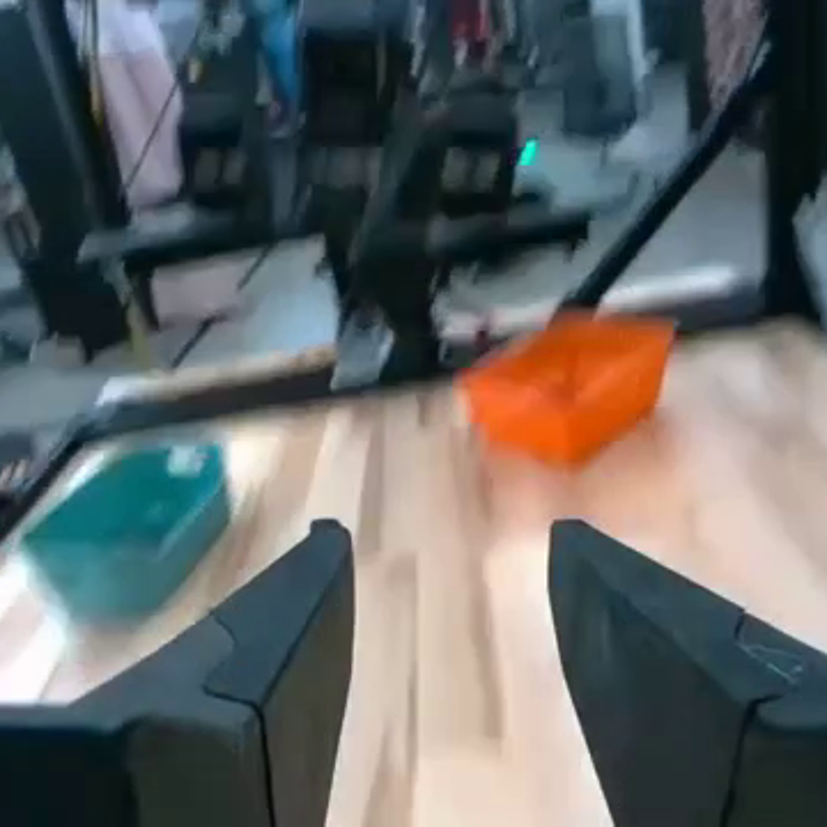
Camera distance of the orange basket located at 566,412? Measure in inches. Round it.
20 in
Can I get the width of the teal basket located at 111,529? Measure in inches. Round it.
6 in
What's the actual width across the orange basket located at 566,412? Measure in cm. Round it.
17 cm
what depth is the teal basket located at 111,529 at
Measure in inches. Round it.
23 in
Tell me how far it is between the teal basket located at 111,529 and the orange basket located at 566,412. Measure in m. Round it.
0.36 m
